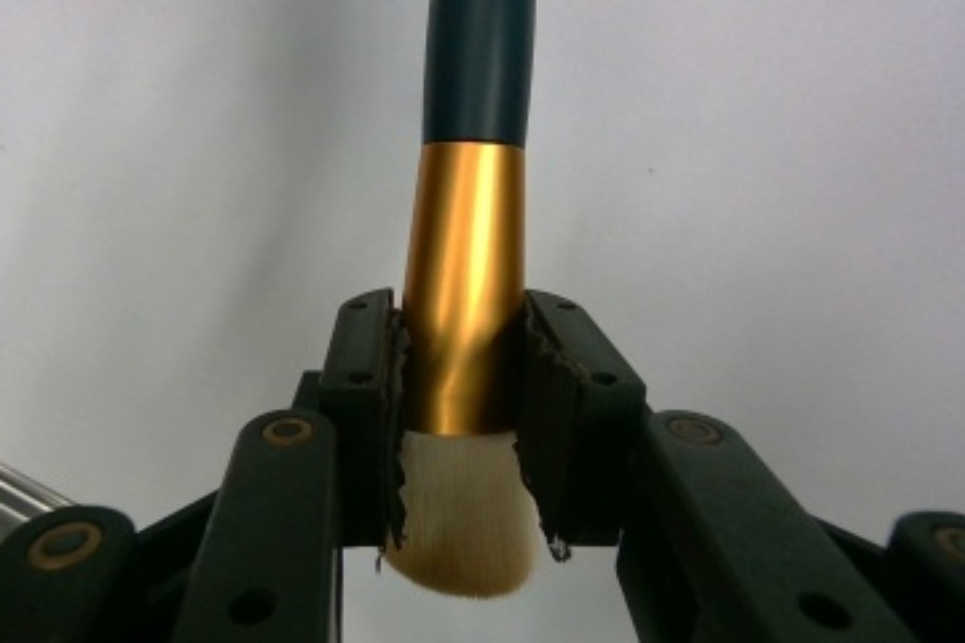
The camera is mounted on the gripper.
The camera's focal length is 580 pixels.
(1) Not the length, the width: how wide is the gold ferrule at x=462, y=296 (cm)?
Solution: 2 cm
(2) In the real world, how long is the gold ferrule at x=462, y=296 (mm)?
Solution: 47 mm
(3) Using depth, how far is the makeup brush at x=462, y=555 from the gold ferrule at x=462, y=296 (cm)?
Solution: 4 cm
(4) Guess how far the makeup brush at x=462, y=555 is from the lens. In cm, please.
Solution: 9 cm
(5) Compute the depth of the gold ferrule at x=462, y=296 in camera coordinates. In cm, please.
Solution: 10 cm
